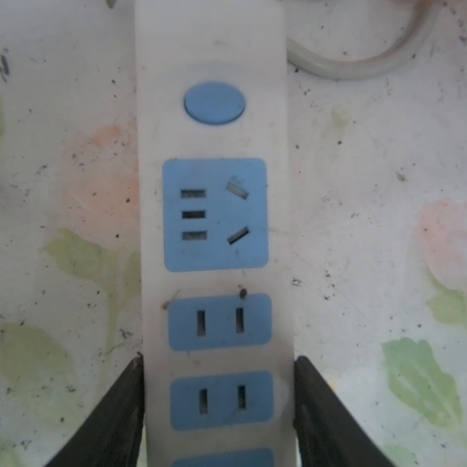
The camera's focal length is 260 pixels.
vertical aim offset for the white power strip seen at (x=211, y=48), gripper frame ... 9.7 cm up
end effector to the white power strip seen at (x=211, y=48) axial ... 3.8 cm
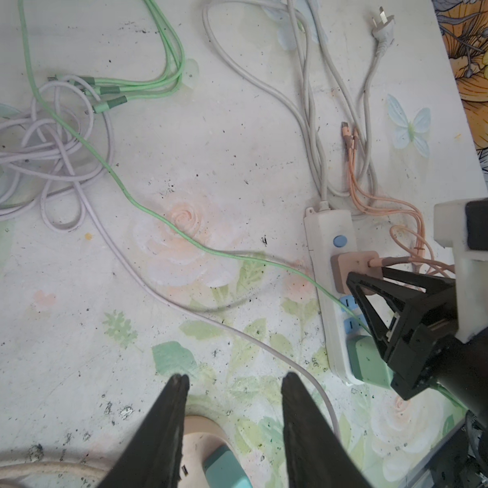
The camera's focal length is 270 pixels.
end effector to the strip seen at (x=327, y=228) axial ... 22.5 cm
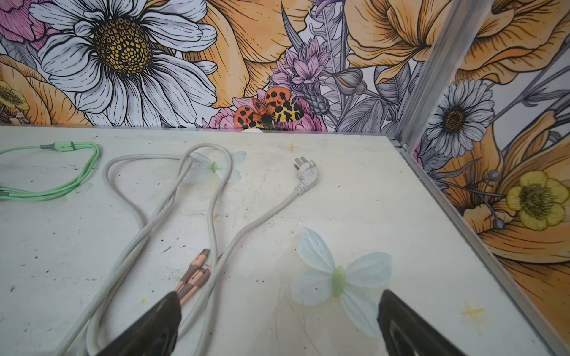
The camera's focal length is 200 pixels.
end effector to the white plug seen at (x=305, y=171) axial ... 20.6 cm
